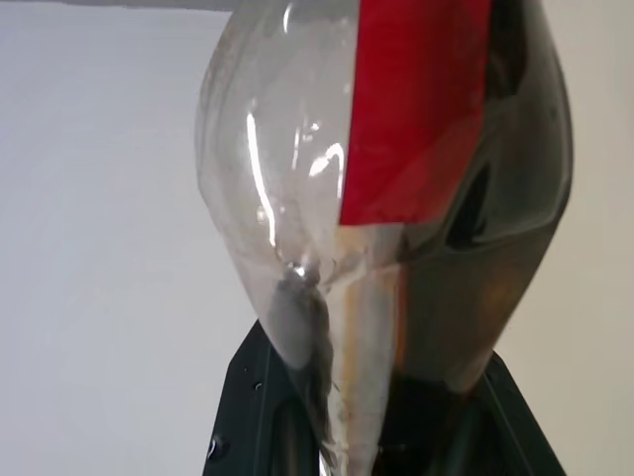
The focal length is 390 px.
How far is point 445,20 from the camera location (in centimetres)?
8.7

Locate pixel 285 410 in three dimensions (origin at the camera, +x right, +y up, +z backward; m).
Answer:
(-0.005, -0.027, -0.062)

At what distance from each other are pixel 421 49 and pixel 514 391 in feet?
0.22

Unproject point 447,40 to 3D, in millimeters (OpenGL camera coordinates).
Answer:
(30, 45, -87)

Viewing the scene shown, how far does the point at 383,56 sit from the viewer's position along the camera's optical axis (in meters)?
0.07

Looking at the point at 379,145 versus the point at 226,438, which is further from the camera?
the point at 379,145

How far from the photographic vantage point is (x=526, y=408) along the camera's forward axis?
0.07 meters

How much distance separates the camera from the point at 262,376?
0.219 feet

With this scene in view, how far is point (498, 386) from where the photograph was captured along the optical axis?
0.07m

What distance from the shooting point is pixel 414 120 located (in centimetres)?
7.8

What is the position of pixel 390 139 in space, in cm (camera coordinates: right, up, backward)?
(1.5, 2.0, -7.9)

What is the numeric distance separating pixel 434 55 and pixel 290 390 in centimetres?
7.1

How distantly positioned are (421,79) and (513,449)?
0.07 m

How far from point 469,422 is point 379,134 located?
0.184 ft

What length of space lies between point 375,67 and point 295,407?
62mm

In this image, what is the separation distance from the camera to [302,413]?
6.3 centimetres

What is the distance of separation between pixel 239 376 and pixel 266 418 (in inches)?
0.41

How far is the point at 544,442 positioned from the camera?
0.197 ft

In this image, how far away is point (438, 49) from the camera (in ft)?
0.27
